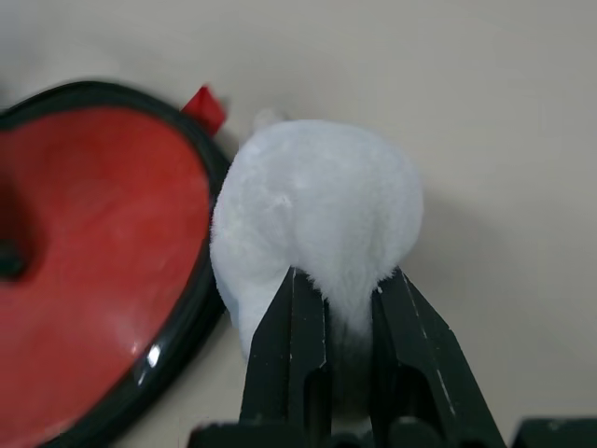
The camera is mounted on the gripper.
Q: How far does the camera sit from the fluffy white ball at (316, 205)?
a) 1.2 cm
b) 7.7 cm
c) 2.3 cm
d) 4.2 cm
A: b
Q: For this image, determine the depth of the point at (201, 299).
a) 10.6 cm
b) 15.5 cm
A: b
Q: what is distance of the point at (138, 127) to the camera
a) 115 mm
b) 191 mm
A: b
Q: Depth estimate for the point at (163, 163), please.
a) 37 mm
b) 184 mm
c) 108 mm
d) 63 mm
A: b
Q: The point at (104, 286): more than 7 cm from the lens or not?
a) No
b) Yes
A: b
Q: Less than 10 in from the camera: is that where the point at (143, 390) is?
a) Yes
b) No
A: a
